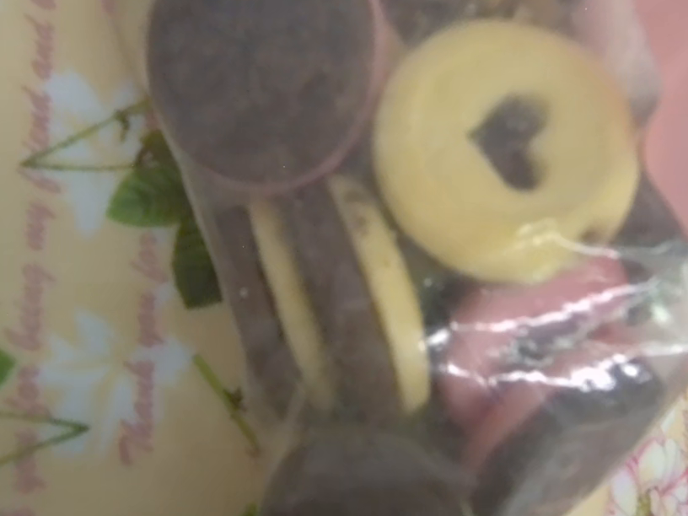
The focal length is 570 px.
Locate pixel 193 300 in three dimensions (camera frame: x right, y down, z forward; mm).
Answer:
(-25, 7, 98)

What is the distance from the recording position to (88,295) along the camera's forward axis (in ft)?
0.300

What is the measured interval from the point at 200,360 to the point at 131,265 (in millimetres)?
19

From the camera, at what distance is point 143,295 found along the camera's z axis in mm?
95

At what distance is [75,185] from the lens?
9.3cm

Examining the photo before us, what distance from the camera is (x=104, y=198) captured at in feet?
0.309

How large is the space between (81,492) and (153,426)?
0.013m

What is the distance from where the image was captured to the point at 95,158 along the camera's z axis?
0.309 ft

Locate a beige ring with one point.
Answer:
(504, 146)

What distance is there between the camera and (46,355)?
0.289 ft

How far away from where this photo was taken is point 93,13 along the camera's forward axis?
97mm

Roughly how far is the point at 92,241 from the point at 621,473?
4.91 inches

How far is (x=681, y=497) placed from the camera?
0.141 m

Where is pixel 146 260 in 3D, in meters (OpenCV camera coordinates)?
(-0.033, 0.000, 0.096)

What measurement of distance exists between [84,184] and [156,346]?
27mm
